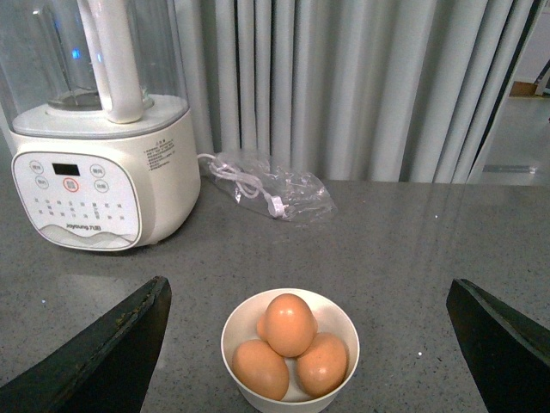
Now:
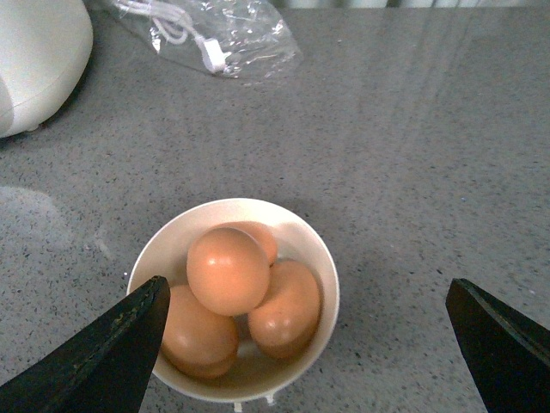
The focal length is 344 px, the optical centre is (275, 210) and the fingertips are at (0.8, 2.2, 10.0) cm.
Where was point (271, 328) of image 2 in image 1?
[313, 367]
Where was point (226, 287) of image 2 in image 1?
[287, 330]
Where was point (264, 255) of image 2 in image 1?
[312, 317]
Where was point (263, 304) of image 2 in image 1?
[308, 352]
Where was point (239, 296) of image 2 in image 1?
[294, 339]
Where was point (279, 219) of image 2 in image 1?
[320, 304]
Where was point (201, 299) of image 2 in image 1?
[268, 341]
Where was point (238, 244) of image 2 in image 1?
[297, 303]
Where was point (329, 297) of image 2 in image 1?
[352, 357]
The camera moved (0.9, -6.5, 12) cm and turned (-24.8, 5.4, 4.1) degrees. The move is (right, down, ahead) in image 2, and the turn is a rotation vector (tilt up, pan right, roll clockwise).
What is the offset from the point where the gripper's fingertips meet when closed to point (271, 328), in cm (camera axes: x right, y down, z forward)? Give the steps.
In image 1: (313, 367)
Lens distortion: small
Without the rotation = (313, 367) rotated by (24.8, -5.4, -4.1) degrees = (283, 206)
Parallax in y = 206 - 328 = -122 px
Pixels from centre = 206 - 210 = -4 px
Depth = (focal length * move down - pixels from centre * move ahead) / parallax = (344 * (-6.5) - (-4) * 12) / (-122) = (-2236 - (-48)) / (-122) = -2188 / (-122) = 17.9 cm
Right of the camera = (x - centre x) * depth / focal length = (271 - 275) * 17.9 / 344 = -0.2 cm
Down from the camera = (y - centre y) * depth / focal length = (328 - 210) * 17.9 / 344 = 6.1 cm
Offset = (right, down, depth) - fingertips = (-0.2, 6.1, 17.9) - (0.8, 2.2, 10.0) = (-1.0, 3.9, 7.9) cm
Between the fingers? no
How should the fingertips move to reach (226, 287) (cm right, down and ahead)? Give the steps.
In image 1: (287, 330)
Lens distortion: small
Without the rotation = (287, 330) rotated by (24.8, -5.4, -4.1) degrees = (257, 177)
Parallax in y = 177 - 287 = -110 px
Pixels from centre = 177 - 210 = -33 px
Depth = (focal length * move down - pixels from centre * move ahead) / parallax = (344 * (-6.5) - (-33) * 12) / (-110) = (-2236 - (-396)) / (-110) = -1840 / (-110) = 16.7 cm
Right of the camera = (x - centre x) * depth / focal length = (226 - 275) * 16.7 / 344 = -2.4 cm
Down from the camera = (y - centre y) * depth / focal length = (287 - 210) * 16.7 / 344 = 3.7 cm
Offset = (right, down, depth) - fingertips = (-2.4, 3.7, 16.7) - (0.8, 2.2, 10.0) = (-3.2, 1.5, 6.7) cm
Between the fingers? no
